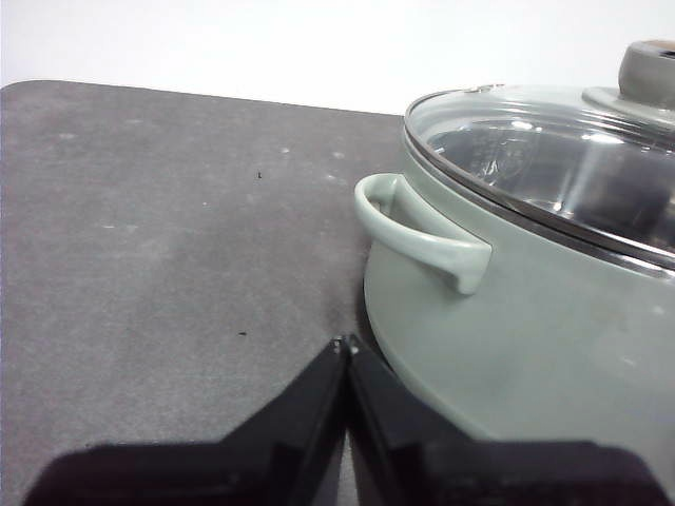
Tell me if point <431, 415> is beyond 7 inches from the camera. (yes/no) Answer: No.
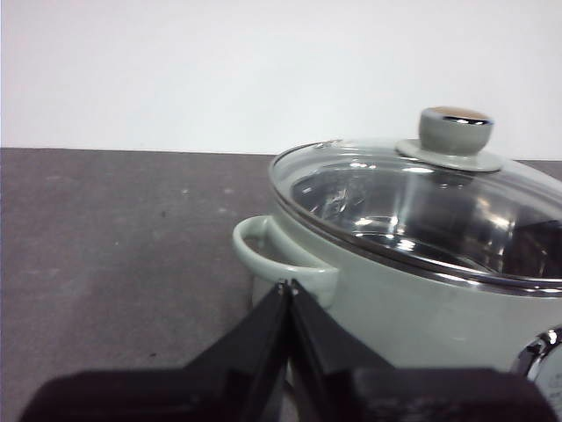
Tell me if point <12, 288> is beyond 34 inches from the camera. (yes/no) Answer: No.
